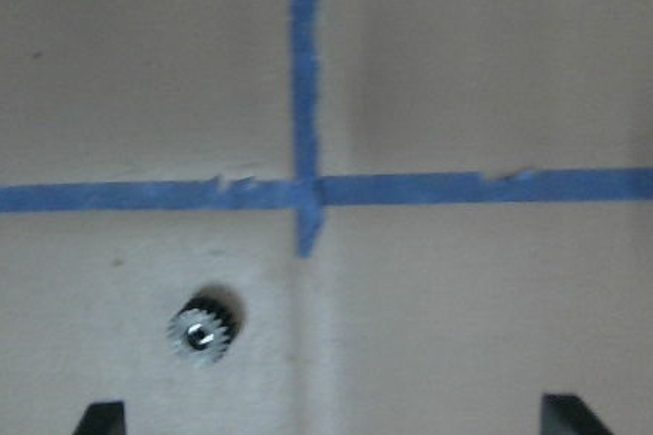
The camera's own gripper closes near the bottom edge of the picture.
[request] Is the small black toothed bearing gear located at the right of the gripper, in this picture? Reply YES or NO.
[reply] NO.
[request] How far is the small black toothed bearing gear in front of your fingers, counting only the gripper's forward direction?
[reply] 110 mm.
